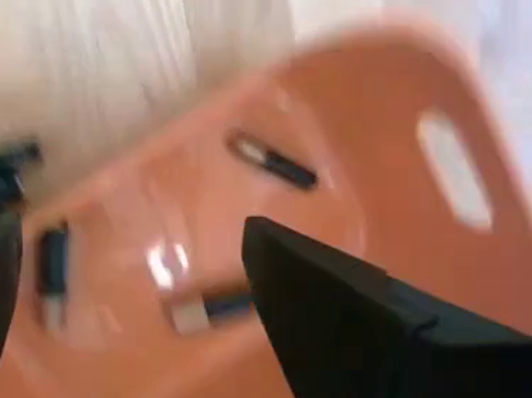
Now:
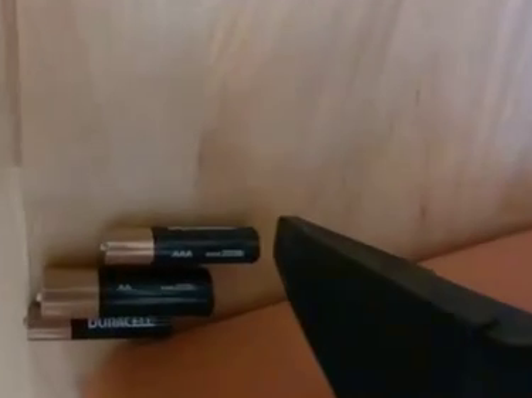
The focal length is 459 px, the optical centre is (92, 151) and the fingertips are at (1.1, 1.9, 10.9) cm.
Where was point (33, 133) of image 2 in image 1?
out of view
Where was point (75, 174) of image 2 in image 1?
out of view
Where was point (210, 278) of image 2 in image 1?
[16, 178]
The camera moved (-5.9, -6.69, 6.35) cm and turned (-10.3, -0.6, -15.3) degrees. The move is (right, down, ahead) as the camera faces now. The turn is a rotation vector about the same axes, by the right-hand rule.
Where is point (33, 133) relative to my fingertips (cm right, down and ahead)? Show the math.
In image 1: out of view, so can't triangulate
Estimated depth ≈ 11.7 cm
Right of the camera = (x - centre x) · depth / focal length = (33 - 92) · 11.7 / 459 = -1.5 cm
Down from the camera = (y - centre y) · depth / focal length = (133 - 151) · 11.7 / 459 = -0.5 cm
Offset = (right, down, depth) - fingertips = (-1.5, -0.5, 11.7) - (1.1, 1.9, 10.9) = (-2.6, -2.4, 0.8) cm
Between the fingers? no
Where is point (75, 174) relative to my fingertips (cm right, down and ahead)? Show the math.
In image 1: out of view, so can't triangulate
Estimated depth ≈ 12.2 cm
Right of the camera = (x - centre x) · depth / focal length = (75 - 92) · 12.2 / 459 = -0.5 cm
Down from the camera = (y - centre y) · depth / focal length = (174 - 151) · 12.2 / 459 = 0.6 cm
Offset = (right, down, depth) - fingertips = (-0.5, 0.6, 12.2) - (1.1, 1.9, 10.9) = (-1.6, -1.3, 1.3) cm
Between the fingers? no
